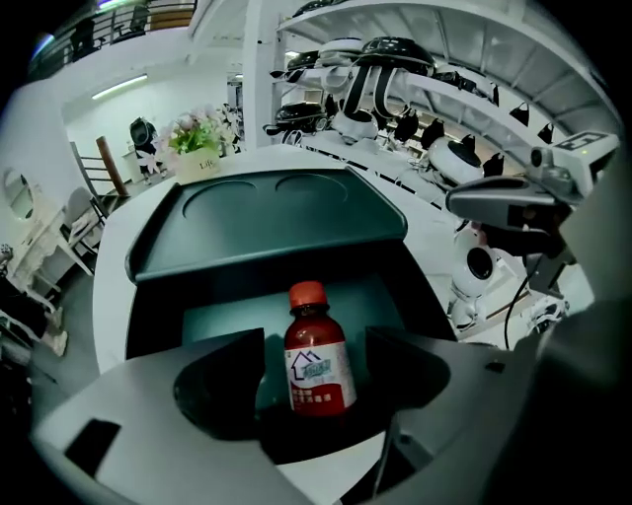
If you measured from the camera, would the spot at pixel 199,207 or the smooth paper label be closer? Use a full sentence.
Measured from the camera, the closer of the spot at pixel 199,207 and the smooth paper label is the smooth paper label.

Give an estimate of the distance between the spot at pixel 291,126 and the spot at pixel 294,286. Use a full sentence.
Between the spot at pixel 291,126 and the spot at pixel 294,286, the distance is 1180 mm.

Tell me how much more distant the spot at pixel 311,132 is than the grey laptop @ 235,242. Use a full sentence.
No grey laptop in view, so I can't say.

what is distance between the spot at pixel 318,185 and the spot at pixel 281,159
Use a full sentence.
The real-world distance between the spot at pixel 318,185 and the spot at pixel 281,159 is approximately 350 mm.

